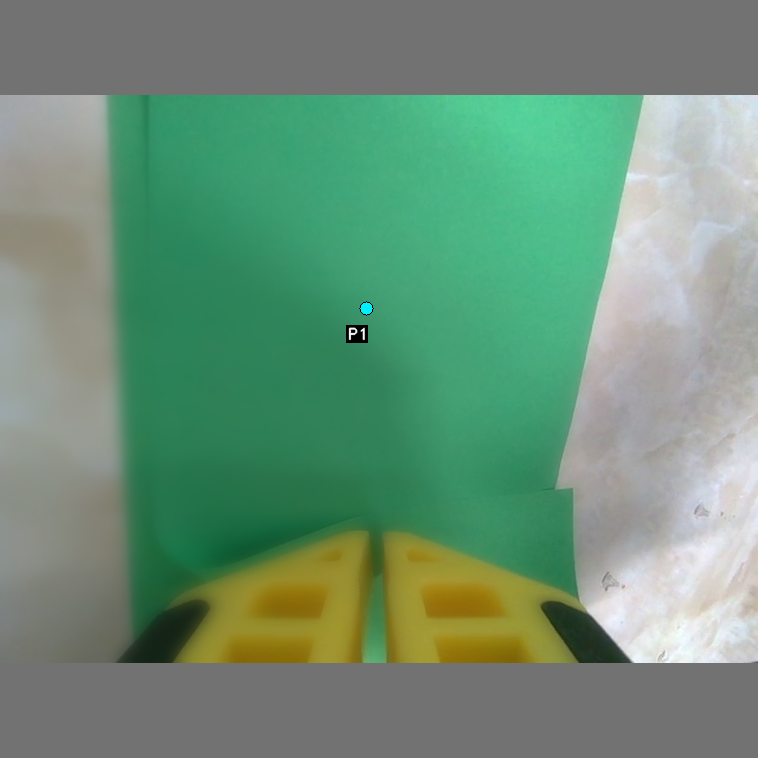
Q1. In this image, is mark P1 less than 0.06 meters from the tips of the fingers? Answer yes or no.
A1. Yes.

